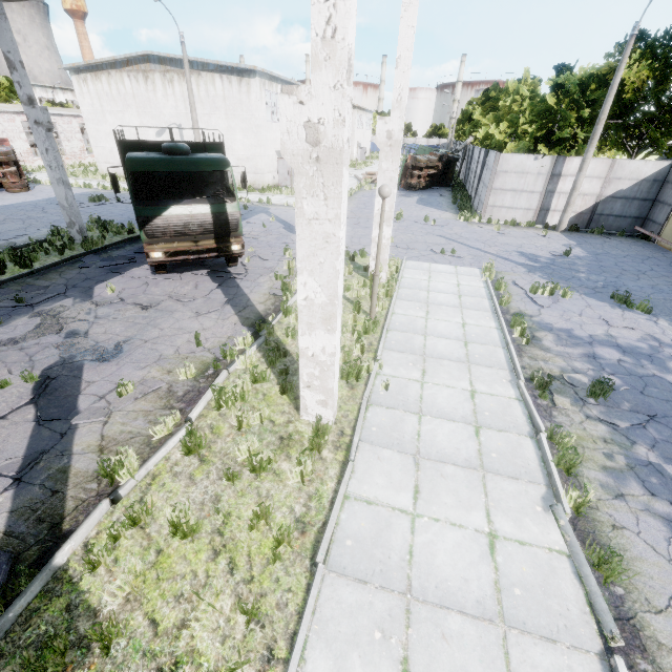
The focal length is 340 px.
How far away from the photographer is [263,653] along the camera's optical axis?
3354 millimetres

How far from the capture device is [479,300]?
10.8 m

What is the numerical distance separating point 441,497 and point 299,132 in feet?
16.8

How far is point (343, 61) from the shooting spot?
336 cm

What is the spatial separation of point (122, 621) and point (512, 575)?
14.4ft

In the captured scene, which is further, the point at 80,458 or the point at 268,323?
the point at 268,323

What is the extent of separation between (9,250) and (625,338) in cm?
1993

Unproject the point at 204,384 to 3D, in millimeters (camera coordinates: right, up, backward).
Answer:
(-2669, -989, -6805)

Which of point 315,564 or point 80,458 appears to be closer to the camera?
point 315,564

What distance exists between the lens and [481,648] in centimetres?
345

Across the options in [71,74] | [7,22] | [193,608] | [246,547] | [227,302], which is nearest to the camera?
[193,608]

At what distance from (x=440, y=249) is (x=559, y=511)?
1273cm

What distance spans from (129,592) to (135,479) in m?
1.47

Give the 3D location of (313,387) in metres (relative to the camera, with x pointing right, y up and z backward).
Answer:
(-0.38, -0.87, -5.65)

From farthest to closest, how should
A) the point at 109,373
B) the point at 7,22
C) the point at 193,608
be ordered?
the point at 7,22
the point at 109,373
the point at 193,608

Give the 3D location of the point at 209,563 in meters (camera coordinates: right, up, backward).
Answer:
(-1.52, -2.73, -4.03)

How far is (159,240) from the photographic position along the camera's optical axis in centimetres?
992

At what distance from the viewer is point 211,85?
2505cm

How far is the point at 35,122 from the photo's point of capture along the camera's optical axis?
12.1 metres

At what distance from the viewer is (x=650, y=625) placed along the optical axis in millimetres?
3662

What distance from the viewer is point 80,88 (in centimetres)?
2764

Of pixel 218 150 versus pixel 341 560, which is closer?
pixel 341 560

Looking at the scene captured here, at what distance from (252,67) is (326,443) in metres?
27.6
